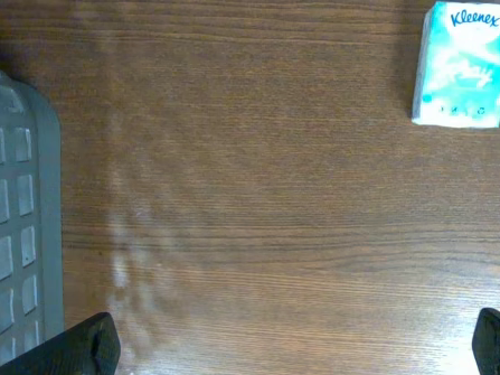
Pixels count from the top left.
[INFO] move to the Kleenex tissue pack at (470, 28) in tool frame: Right by 4.3 inches, then up by 2.8 inches, then forward by 7.1 inches
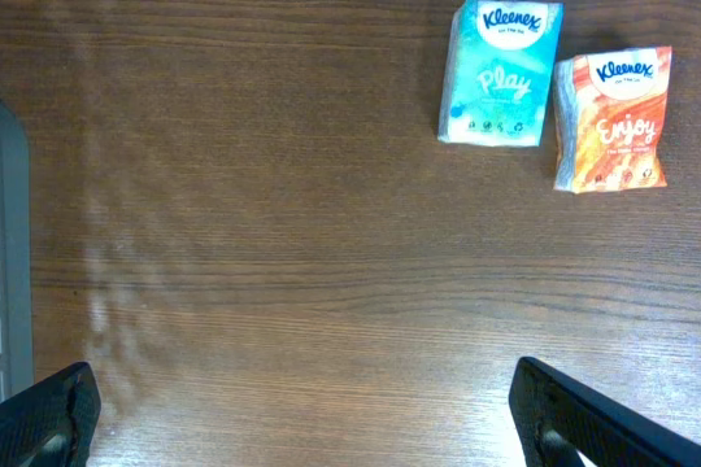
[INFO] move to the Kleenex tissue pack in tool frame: Right by 4.2 inches, then up by 2.8 inches, then forward by 7.1 inches
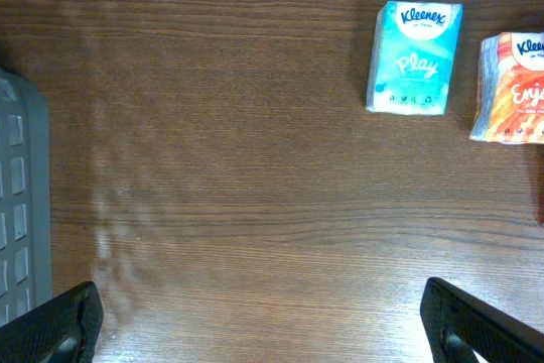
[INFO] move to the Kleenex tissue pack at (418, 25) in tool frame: Right by 4.3 inches, then up by 2.8 inches, then forward by 7.1 inches
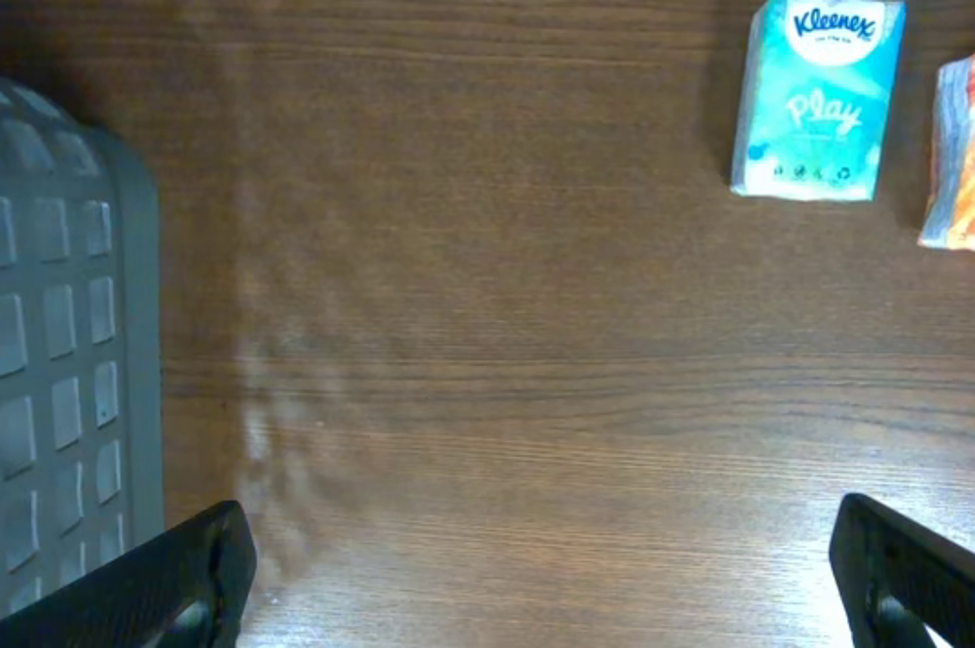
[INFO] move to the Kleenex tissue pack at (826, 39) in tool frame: Right by 4.3 inches, then up by 2.8 inches, then forward by 7.1 inches
